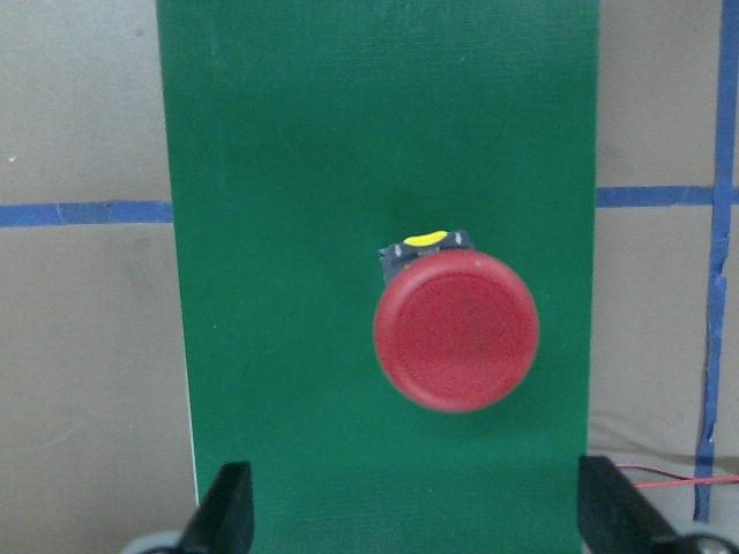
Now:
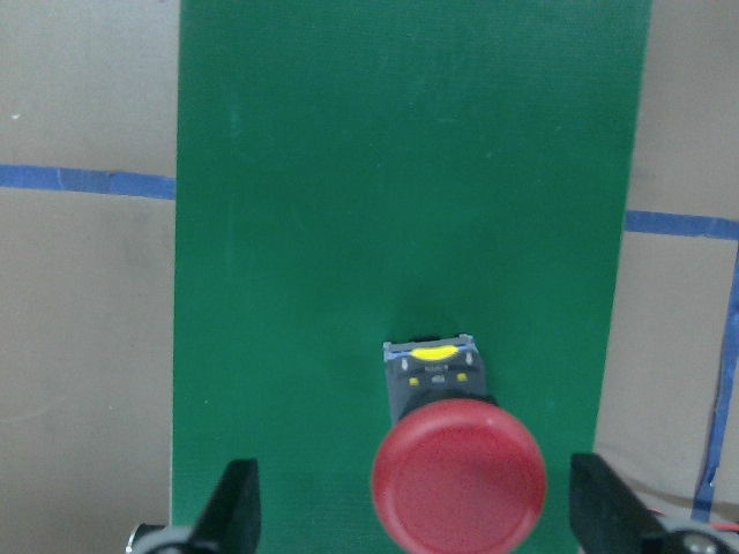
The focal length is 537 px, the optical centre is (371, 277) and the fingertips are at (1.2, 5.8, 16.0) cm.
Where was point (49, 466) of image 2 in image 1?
[77, 489]
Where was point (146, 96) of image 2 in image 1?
[134, 127]
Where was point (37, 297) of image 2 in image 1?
[48, 328]
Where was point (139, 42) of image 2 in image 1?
[122, 76]
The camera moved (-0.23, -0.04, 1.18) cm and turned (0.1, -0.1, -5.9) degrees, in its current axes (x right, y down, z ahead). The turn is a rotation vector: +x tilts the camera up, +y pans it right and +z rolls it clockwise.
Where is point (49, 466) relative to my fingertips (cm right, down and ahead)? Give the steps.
Same point in image 1: (77, 489)
Lens distortion: small
Corrected for the turn = (77, 489) rotated by (-0.1, 0.1, 5.9) degrees = (58, 459)
Disparity in x = 58 - 49 = 9 px, too small to triangulate
Estimated depth ≈ 26.0 cm
Right of the camera = (x - centre x) × depth / focal length = (49 - 371) × 26.0 / 537 = -15.6 cm
Down from the camera = (y - centre y) × depth / focal length = (466 - 277) × 26.0 / 537 = 9.2 cm
Offset = (right, down, depth) - fingertips = (-15.6, 9.2, 26.0) - (1.2, 5.8, 16.0) = (-16.8, 3.4, 10.0) cm
Between the fingers? no
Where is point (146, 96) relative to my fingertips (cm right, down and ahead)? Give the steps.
Same point in image 1: (134, 127)
Lens distortion: small
Corrected for the turn = (134, 127) rotated by (-0.1, 0.1, 5.9) degrees = (152, 105)
Disparity in y = 105 - 96 = 9 px, too small to triangulate
Estimated depth ≈ 23.7 cm
Right of the camera = (x - centre x) × depth / focal length = (146 - 371) × 23.7 / 537 = -9.9 cm
Down from the camera = (y - centre y) × depth / focal length = (96 - 277) × 23.7 / 537 = -8.0 cm
Offset = (right, down, depth) - fingertips = (-9.9, -8.0, 23.7) - (1.2, 5.8, 16.0) = (-11.1, -13.8, 7.7) cm
Between the fingers? no
